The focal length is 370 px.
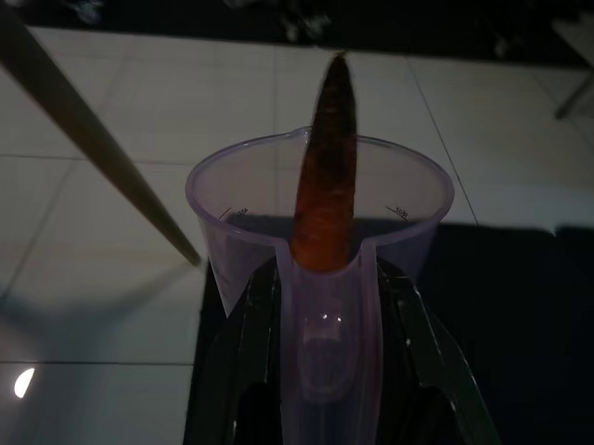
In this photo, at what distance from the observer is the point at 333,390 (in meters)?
0.099

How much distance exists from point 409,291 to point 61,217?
1.010 metres

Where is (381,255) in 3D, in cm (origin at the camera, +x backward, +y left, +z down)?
(-10.1, -2.3, 0.9)

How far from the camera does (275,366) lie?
70 mm

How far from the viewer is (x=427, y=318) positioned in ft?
0.243

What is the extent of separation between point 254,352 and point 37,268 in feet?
3.091

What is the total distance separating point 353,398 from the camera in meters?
0.099

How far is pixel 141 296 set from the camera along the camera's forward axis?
796mm

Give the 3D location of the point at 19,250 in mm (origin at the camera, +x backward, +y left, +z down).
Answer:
(-836, 631, 65)

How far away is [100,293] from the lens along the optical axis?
0.794 metres

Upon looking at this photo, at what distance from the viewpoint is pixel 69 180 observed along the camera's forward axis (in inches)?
38.22

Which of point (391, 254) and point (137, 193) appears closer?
point (391, 254)

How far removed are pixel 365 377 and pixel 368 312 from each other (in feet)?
0.062

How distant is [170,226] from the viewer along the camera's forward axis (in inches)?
25.26

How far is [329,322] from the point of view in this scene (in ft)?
0.310

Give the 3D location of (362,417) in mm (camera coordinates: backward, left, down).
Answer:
(-97, -17, 51)

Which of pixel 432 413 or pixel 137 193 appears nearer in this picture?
pixel 432 413

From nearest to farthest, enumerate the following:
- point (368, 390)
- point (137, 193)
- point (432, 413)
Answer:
point (432, 413)
point (368, 390)
point (137, 193)

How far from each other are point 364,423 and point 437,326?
4.2 centimetres

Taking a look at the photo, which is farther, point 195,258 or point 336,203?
point 195,258

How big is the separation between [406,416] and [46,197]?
108.1cm

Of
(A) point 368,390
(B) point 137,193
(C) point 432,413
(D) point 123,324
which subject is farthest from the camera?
(D) point 123,324

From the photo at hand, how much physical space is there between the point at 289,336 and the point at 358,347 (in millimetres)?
19
